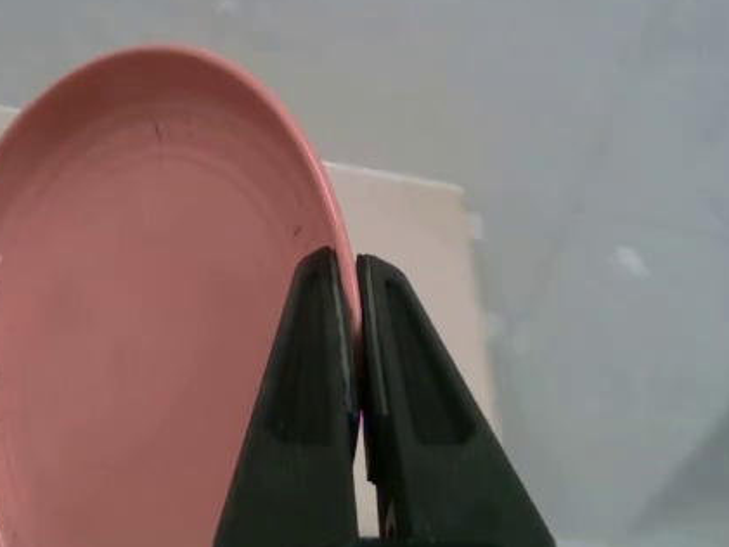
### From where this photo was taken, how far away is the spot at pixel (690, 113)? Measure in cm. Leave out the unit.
72.0

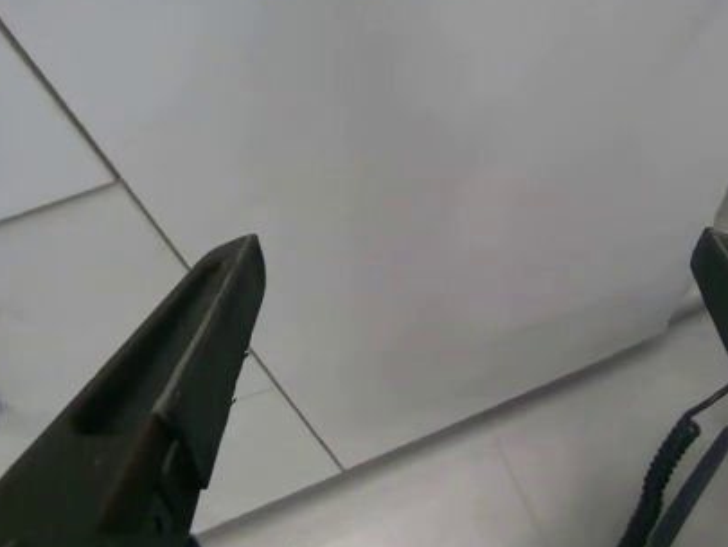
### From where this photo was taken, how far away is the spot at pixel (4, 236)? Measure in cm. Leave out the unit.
26.2

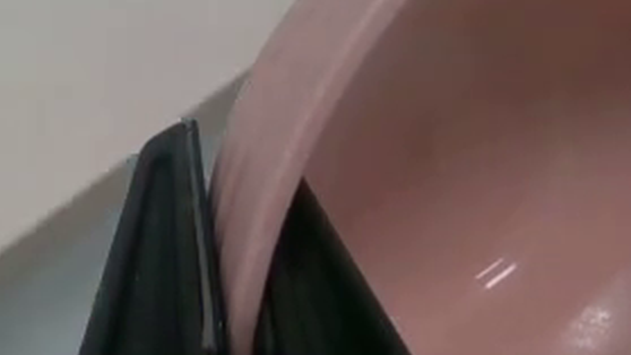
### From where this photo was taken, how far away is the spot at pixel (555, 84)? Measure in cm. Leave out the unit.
16.3

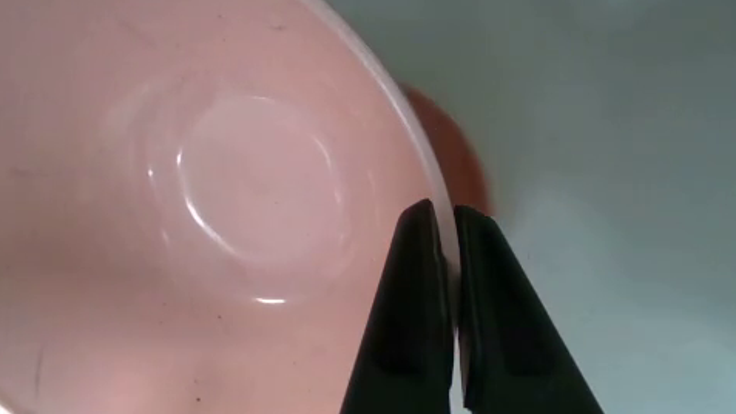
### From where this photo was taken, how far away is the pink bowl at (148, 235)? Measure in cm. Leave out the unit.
18.7

